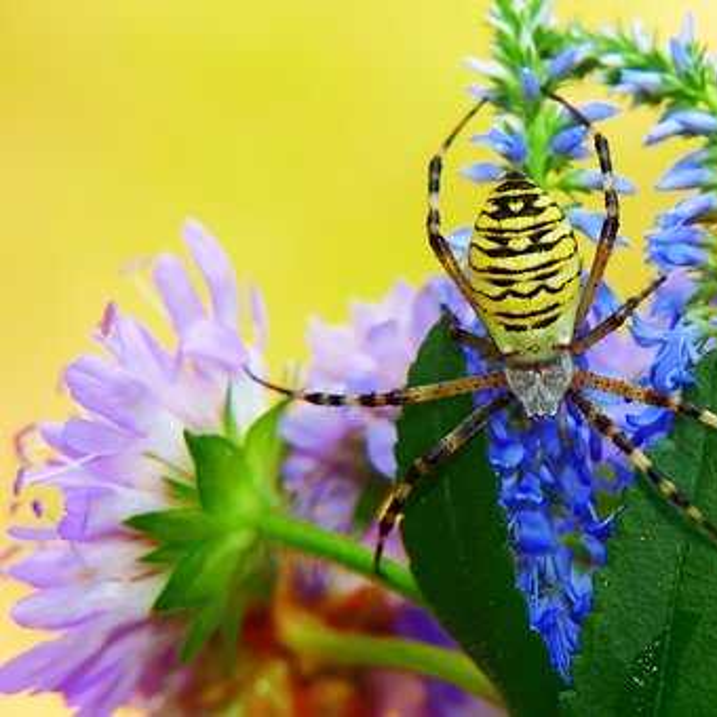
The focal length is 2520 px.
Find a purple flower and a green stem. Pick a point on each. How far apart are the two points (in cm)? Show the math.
Purple flower: at (361, 429), depth ≈ 18.9 cm
Green stem: at (384, 654), depth ≈ 18.0 cm
Difference in the image plane ≈ 1.6 cm
Depth difference = 18.9 - 18.0 = 0.9 cm
Total distance = sqrt(difference in the image plane^2 + depth difference^2) = sqrt(1.6^2 + 0.9^2) = 1.8 cm
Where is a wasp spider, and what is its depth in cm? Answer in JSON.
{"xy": [532, 330], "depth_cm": 16.0}
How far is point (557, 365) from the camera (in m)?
0.16
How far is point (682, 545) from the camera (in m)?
0.15
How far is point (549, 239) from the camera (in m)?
0.16
